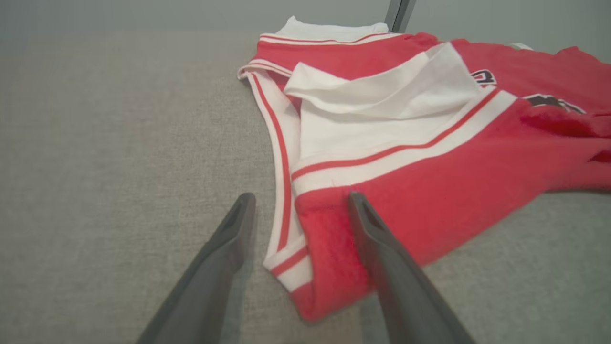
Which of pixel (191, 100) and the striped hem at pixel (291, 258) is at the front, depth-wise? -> striped hem at pixel (291, 258)
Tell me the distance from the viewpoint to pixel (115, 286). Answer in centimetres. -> 9.2
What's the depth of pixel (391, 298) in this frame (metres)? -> 0.067
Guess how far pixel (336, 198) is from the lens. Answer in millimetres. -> 110
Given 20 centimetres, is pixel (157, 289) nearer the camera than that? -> Yes.
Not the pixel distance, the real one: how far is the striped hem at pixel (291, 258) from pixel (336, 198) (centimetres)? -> 3.4
